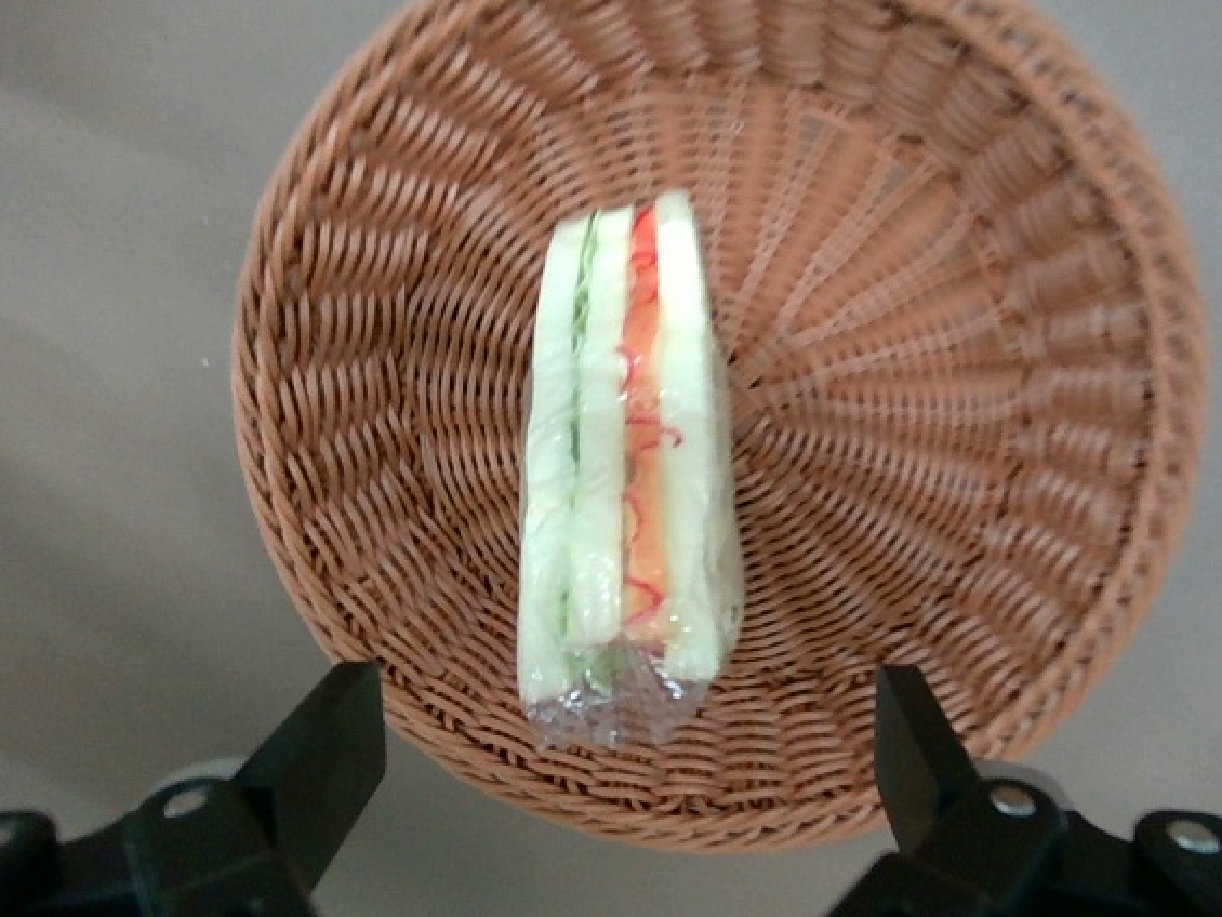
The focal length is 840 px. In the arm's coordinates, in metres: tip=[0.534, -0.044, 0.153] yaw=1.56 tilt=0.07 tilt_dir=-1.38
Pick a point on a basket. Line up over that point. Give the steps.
Basket: pixel (974, 420)
Going straight down, the gripper lands at: (654, 610)
Error right in the image ≈ 0.099 m
Error up in the image ≈ 0.024 m
Image right, in the arm's axes = (cos(yaw), sin(yaw)) = (cos(1.56), sin(1.56)) = (0.011, 1.000)
Image up, in the arm's axes = (-sin(yaw), cos(yaw)) = (-1.000, 0.011)
Move = error right · image right + error up · image up = 0.099 · (0.011, 1.000) + 0.024 · (-1.000, 0.011) = (-0.023, 0.099) m
Target = tip + move = (0.534, -0.044) + (-0.023, 0.099) = (0.511, 0.055) m
Length of the move = √((-0.023)² + 0.099²) = 0.102 m
Lined up before moving (within 0.02 m)? 0.102 ≥ 0.02, so no
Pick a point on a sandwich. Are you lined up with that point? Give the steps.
Sandwich: pixel (626, 496)
Going straight down, the gripper lands at: (654, 610)
Error right in the image ≈ -0.008 m
Error up in the image ≈ 0.023 m
Image right, in the arm's axes = (cos(yaw), sin(yaw)) = (cos(1.56), sin(1.56)) = (0.011, 1.000)
Image up, in the arm's axes = (-sin(yaw), cos(yaw)) = (-1.000, 0.011)
Move = error right · image right + error up · image up = -0.008 · (0.011, 1.000) + 0.023 · (-1.000, 0.011) = (-0.023, -0.008) m
Target = tip + move = (0.534, -0.044) + (-0.023, -0.008) = (0.511, -0.052) m
Length of the move = √((-0.023)² + (-0.008)²) = 0.024 m
Lined up (within 0.02 m)? 0.024 ≥ 0.02, so no
